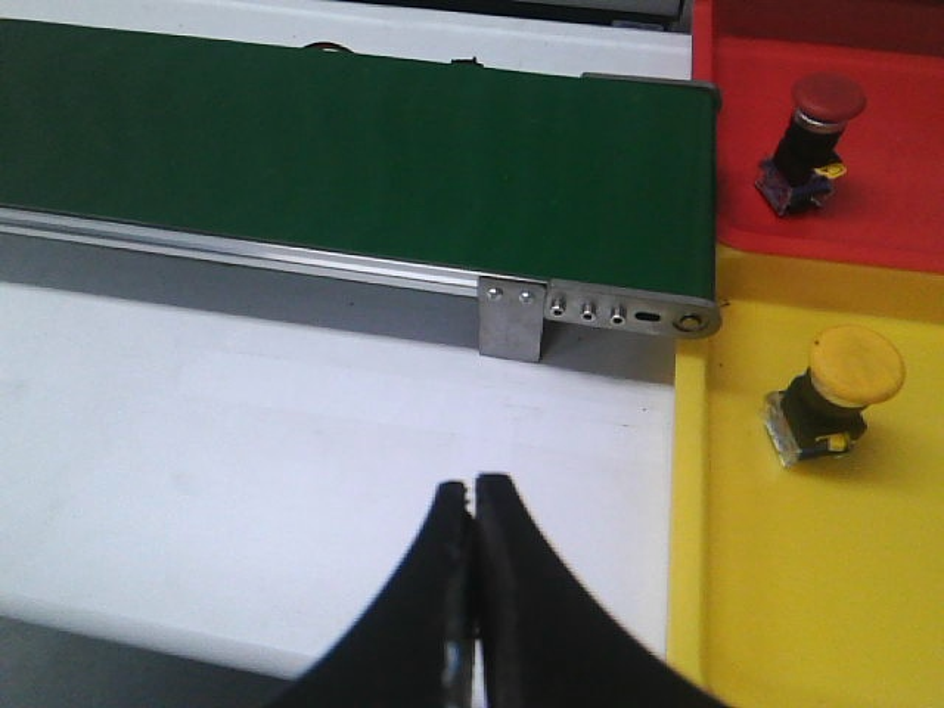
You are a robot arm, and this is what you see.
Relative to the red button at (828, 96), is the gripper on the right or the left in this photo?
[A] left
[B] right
A

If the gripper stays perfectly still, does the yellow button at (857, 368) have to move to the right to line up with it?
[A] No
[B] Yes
A

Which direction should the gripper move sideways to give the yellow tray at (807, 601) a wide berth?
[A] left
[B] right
A

